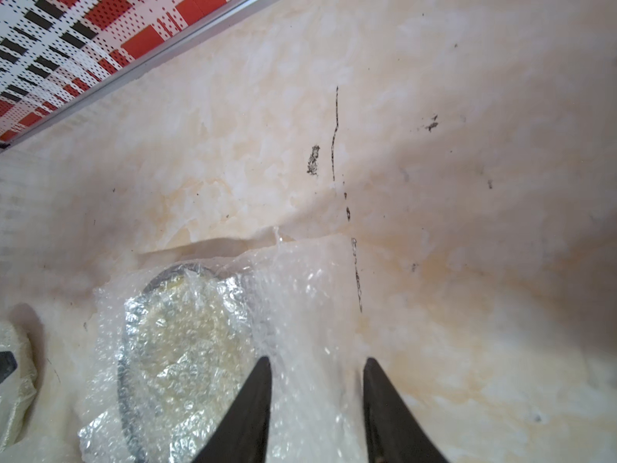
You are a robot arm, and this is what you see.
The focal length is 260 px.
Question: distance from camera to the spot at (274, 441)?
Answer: 0.155 m

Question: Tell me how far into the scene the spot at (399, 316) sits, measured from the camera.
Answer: 0.148 m

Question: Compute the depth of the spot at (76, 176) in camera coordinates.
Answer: 0.353 m

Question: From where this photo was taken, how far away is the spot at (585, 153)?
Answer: 0.123 m

